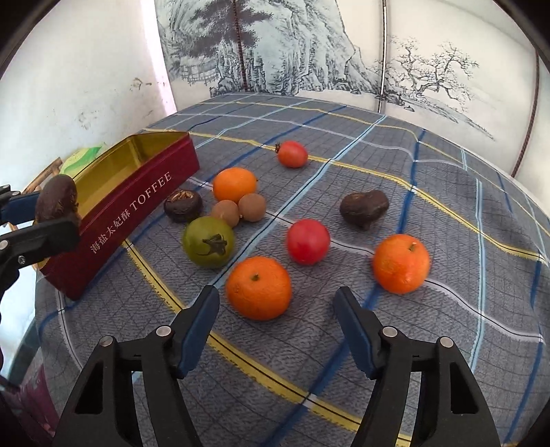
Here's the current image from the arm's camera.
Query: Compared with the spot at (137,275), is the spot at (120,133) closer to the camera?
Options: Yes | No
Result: No
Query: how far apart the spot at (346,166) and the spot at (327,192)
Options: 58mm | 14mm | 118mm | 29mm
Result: 58mm
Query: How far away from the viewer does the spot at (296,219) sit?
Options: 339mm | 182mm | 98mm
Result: 182mm
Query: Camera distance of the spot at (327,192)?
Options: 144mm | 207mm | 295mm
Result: 207mm
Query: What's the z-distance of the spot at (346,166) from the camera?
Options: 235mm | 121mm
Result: 235mm
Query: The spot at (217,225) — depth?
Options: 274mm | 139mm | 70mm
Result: 139mm
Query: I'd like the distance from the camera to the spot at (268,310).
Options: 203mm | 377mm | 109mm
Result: 109mm
